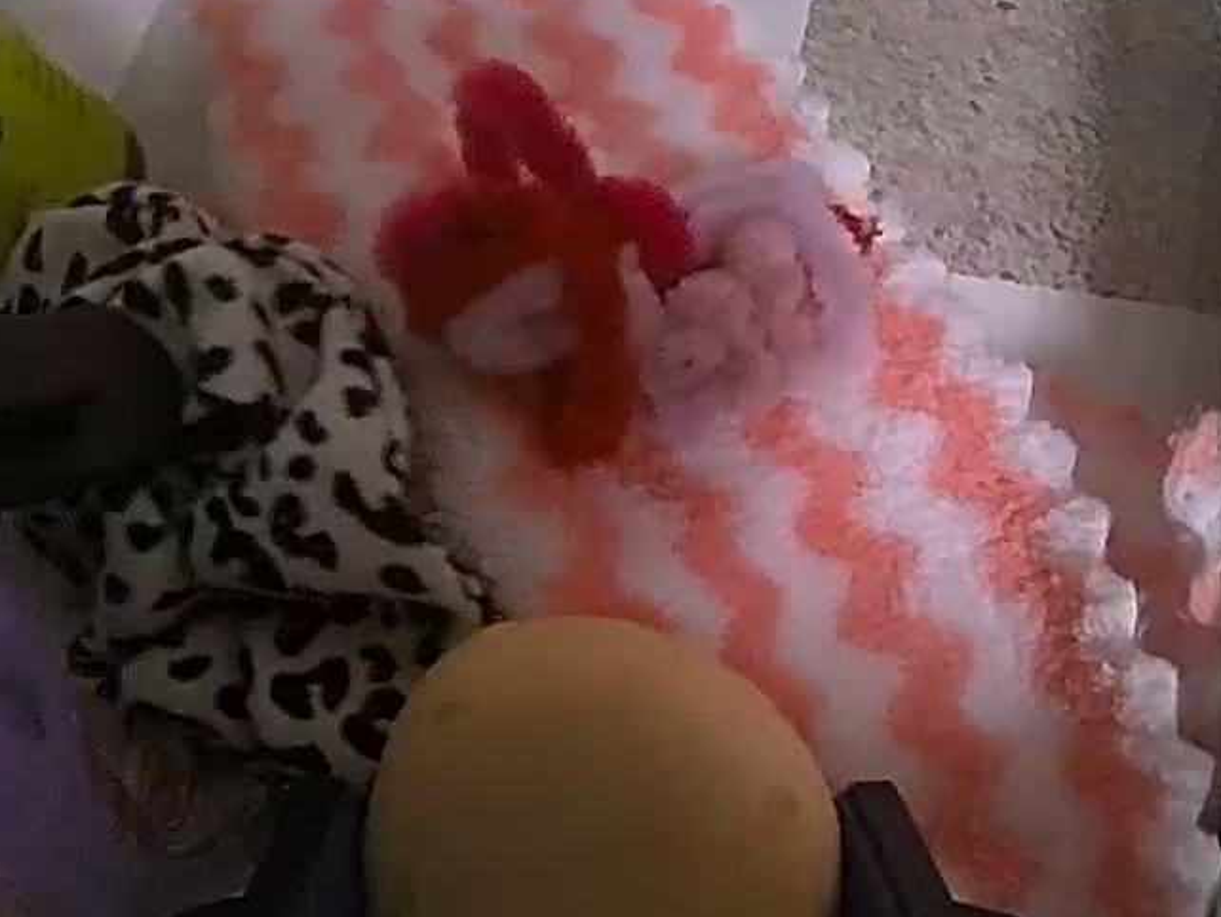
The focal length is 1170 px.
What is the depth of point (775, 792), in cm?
10.4
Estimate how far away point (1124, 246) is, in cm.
14.5
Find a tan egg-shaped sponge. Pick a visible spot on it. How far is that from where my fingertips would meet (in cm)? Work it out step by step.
Where the fingertips would meet: pixel (593, 818), depth ≈ 12.9 cm
Tan egg-shaped sponge: pixel (600, 843), depth ≈ 10.3 cm
Ahead = object depth - fingertip depth = 10.3 - 12.9 = -2.6 cm
Right of the fingertips ≈ 0.0 cm
Down from the fingertips ≈ -0.5 cm
Total distance = √(ahead² + right² + down²) = √((-2.6)² + 0.0² + (-0.5)²) = 2.6 cm
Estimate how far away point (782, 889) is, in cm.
10.2
